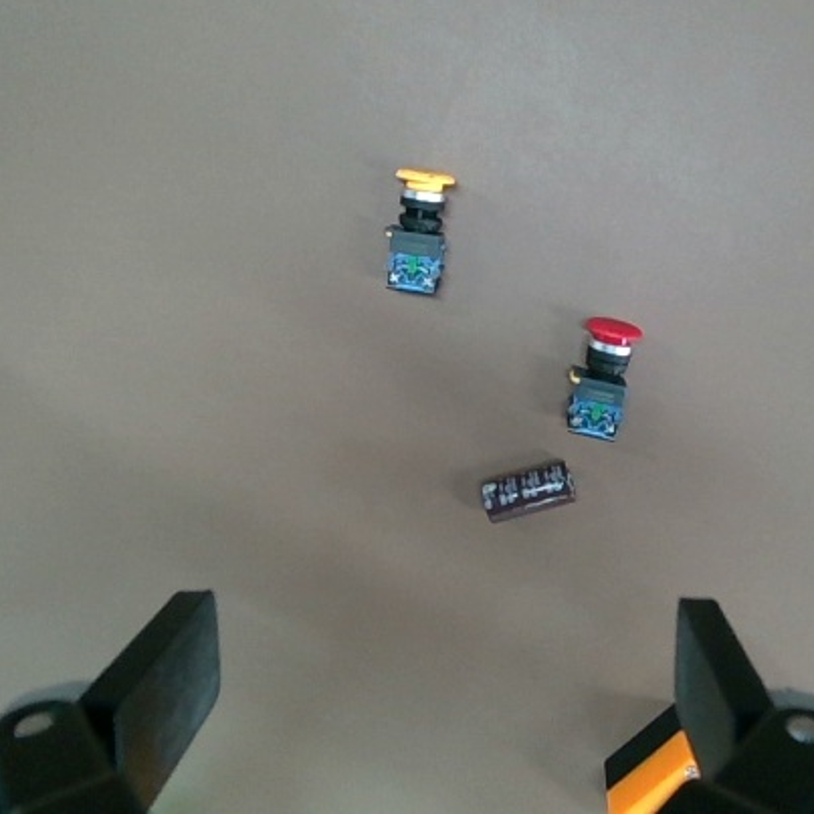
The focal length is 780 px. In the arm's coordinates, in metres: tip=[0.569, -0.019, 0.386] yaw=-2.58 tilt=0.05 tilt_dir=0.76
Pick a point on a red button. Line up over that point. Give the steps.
Red button: pixel (604, 374)
Spot straight below the gripper: (512, 348)
Gap right in the image ≈ 0.063 m
Gap up in the image ≈ -0.015 m
Image right, in the arm's axes = (cos(yaw), sin(yaw)) = (cos(-2.58), sin(-2.58)) = (-0.846, -0.533)
Image up, in the arm's axes = (-sin(yaw), cos(yaw)) = (0.533, -0.846)
Move = gap right · image right + gap up · image up = 0.063 · (-0.846, -0.533) + (-0.015) · (0.533, -0.846) = (-0.061, -0.021) m
Goal = tip + move = (0.569, -0.019) + (-0.061, -0.021) = (0.508, -0.040) m
Distance to move = √((-0.061)² + (-0.021)²) = 0.065 m
Lined up before moving (within 0.02 m)? 0.065 ≥ 0.02, so no
